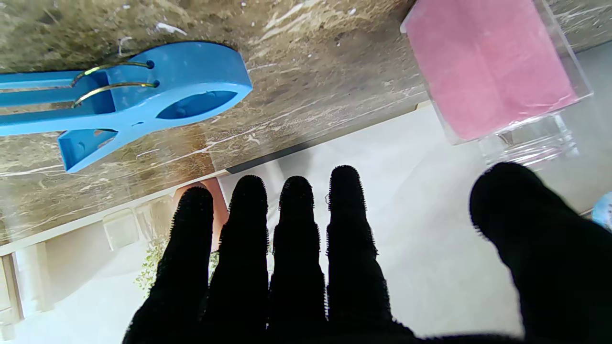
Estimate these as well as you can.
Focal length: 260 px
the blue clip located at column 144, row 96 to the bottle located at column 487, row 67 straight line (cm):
19.2
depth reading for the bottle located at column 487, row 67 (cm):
15.0
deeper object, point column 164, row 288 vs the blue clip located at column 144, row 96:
blue clip located at column 144, row 96
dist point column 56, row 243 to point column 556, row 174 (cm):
119.6
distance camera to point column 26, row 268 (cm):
55.7
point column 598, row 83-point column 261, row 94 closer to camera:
point column 261, row 94
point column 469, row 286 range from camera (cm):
60.2
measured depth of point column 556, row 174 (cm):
65.0
